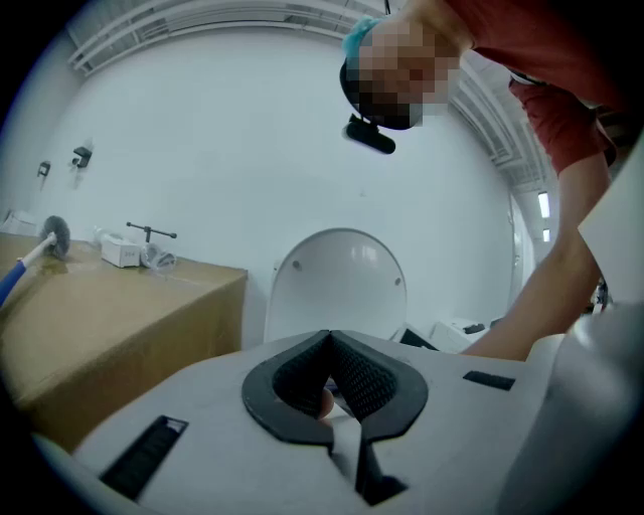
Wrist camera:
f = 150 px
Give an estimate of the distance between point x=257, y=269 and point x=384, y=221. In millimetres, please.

561 mm.

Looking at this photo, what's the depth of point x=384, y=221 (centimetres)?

64.8 cm.

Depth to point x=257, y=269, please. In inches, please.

19.5 in.

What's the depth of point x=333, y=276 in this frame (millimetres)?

343 mm.

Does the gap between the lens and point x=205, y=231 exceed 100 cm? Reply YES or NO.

NO.

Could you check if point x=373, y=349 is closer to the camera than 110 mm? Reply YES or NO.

YES.

